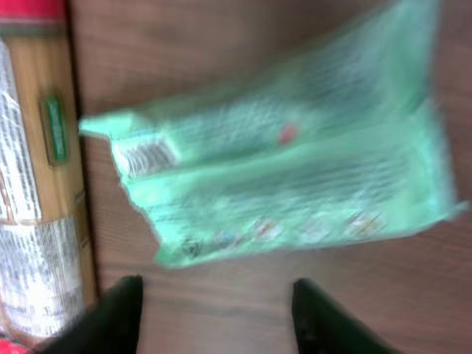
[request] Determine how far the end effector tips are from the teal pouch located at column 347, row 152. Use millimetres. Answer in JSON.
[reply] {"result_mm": 64}
